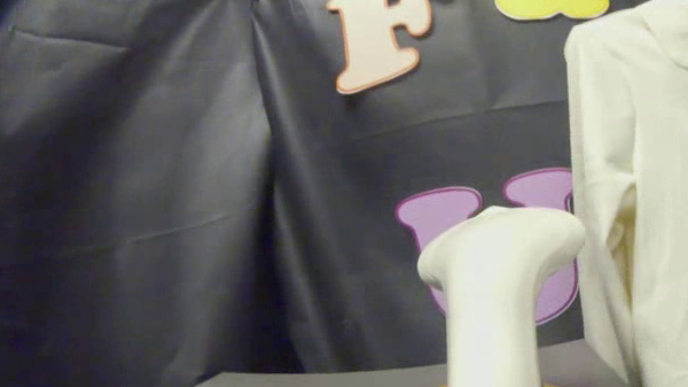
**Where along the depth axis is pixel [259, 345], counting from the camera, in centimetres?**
about 58.0 cm

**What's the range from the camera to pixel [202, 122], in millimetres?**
about 670 mm

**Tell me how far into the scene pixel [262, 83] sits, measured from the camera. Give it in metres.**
about 0.782 m

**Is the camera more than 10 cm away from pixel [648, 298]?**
yes

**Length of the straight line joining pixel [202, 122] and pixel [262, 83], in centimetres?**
about 18.1 cm

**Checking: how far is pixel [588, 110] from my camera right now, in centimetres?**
about 26.0 cm

